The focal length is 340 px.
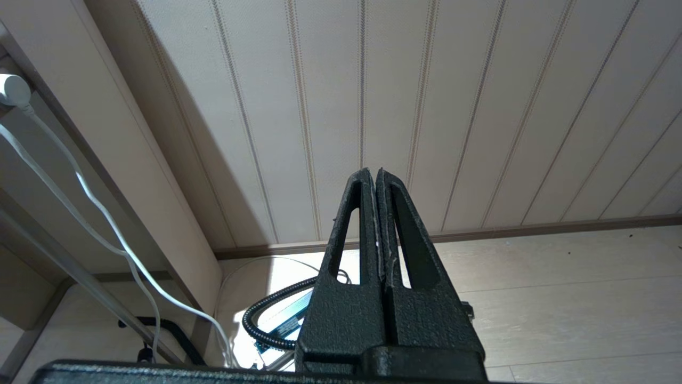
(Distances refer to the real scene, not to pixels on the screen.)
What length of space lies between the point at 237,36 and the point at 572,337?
2.806 feet

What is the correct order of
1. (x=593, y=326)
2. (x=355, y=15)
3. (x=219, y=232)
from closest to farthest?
(x=355, y=15) < (x=593, y=326) < (x=219, y=232)

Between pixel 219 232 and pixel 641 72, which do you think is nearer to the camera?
pixel 641 72

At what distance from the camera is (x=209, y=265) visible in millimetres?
847

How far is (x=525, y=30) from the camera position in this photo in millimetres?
528

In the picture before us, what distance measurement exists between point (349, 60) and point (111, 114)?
392 millimetres

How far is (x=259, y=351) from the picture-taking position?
74.7 centimetres

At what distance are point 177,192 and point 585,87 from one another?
2.666 feet

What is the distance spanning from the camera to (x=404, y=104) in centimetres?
63.9

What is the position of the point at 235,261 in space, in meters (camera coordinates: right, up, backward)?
(-0.293, -0.191, -0.940)

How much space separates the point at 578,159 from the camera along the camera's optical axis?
28.23 inches

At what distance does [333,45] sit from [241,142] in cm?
28.7

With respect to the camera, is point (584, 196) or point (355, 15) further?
point (584, 196)

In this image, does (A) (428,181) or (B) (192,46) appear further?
(A) (428,181)

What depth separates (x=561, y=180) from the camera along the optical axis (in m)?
0.77

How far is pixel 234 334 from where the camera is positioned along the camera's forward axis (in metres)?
0.81

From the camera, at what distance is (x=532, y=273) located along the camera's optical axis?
2.583 ft

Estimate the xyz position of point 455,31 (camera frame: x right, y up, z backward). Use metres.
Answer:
(0.179, 0.255, -0.537)

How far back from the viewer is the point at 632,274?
76.0cm

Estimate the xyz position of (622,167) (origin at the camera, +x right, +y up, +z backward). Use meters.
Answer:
(0.606, 0.053, -0.730)

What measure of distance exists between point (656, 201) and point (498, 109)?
1.714 feet

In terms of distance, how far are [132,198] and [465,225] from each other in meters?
0.76

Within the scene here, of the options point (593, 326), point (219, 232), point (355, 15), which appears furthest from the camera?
point (219, 232)
